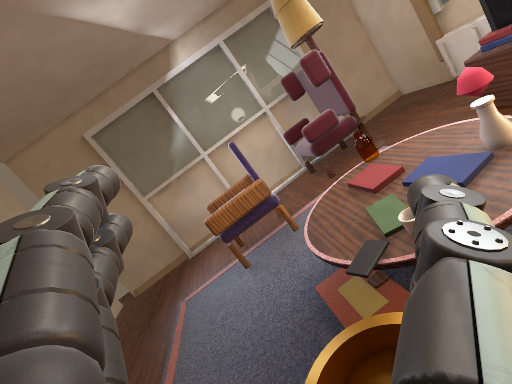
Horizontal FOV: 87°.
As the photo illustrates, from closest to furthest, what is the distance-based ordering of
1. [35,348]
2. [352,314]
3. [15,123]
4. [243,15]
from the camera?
[35,348]
[352,314]
[15,123]
[243,15]

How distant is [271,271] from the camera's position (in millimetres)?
2269

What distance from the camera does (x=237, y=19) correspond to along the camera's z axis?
3914 millimetres

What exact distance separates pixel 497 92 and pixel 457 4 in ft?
4.924

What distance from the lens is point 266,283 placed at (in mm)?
2160

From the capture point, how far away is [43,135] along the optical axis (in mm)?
3741

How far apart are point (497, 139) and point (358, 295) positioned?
95.0 centimetres

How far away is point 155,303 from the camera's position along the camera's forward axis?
136.38 inches

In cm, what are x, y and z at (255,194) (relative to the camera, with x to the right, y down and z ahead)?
(-0.5, 2.3, 247.1)

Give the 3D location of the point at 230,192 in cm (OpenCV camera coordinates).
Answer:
(-29.7, 0.6, 311.7)

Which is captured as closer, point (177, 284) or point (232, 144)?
point (232, 144)

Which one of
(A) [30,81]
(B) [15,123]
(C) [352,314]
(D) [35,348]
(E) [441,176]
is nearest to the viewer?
(D) [35,348]

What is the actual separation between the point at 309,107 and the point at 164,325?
11.815 feet

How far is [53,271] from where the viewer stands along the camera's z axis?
62 mm

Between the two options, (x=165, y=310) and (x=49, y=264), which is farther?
(x=165, y=310)

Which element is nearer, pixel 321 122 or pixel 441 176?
pixel 441 176

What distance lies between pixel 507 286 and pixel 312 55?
3260mm

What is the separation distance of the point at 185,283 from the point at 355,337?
346.1 cm

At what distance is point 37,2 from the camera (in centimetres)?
191.6

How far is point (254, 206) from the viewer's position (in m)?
2.491

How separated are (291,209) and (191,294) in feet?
4.873

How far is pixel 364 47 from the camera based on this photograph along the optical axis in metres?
4.271

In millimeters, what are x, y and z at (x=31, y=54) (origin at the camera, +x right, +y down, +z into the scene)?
(-1938, -1187, 2309)
